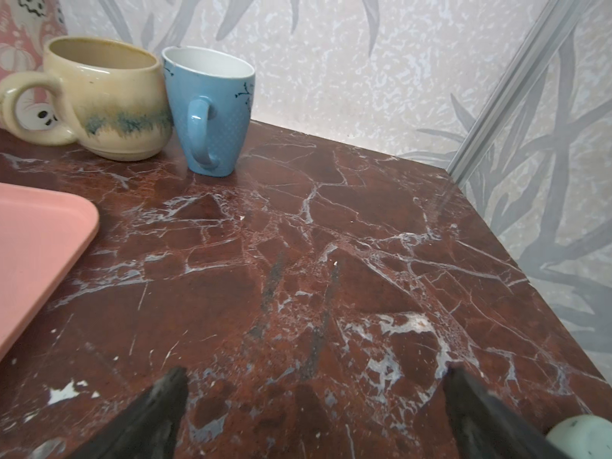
Query: How far past the fingertips, in the pointing direction, is the pink tray located at x=15, y=246? Tell me briefly.
Result: Approx. 94 mm.
Query: Does the pink tray located at x=15, y=246 appear on the right-hand side relative to the gripper?
Result: No
